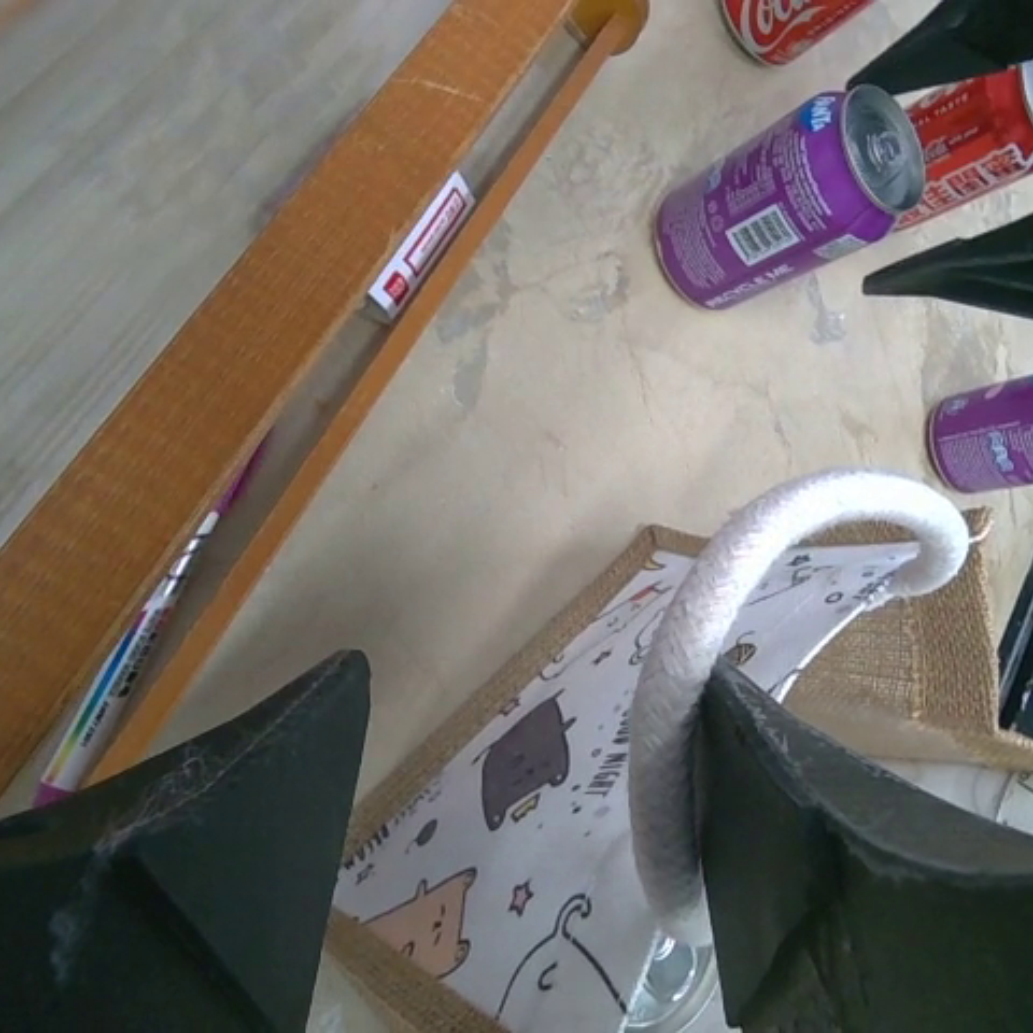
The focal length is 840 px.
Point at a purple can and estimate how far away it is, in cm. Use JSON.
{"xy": [810, 192], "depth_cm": 33.9}
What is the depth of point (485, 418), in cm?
35.1
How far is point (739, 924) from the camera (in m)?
0.099
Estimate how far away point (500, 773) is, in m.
0.277
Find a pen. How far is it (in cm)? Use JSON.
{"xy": [93, 726], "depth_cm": 24.7}
